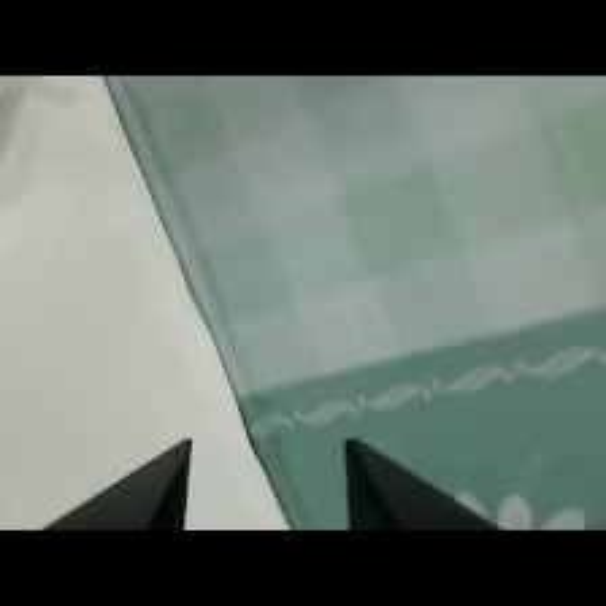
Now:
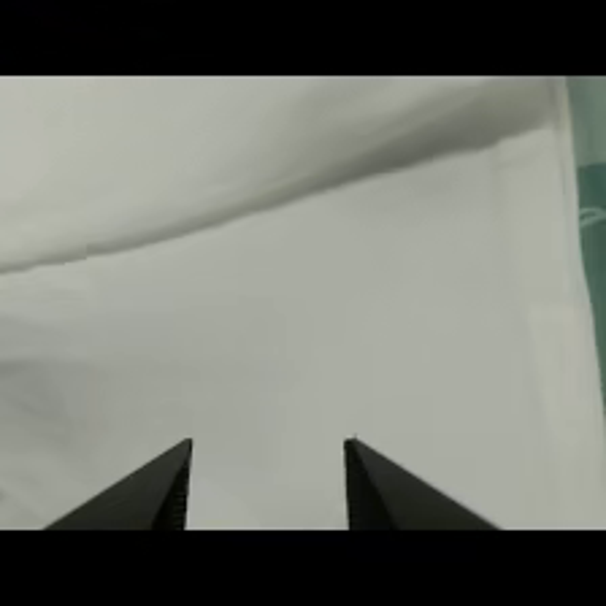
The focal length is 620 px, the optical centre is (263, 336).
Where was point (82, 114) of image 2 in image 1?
out of view
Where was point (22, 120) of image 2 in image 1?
out of view
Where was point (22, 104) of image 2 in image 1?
out of view
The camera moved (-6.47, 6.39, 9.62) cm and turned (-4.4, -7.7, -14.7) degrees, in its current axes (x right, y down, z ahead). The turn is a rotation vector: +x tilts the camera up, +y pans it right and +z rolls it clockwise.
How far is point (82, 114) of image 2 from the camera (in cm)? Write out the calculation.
Match in image 1: out of view, so can't triangulate
Estimated depth ≈ 37.4 cm
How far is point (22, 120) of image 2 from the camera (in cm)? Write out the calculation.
Match in image 1: out of view, so can't triangulate
Estimated depth ≈ 41.0 cm
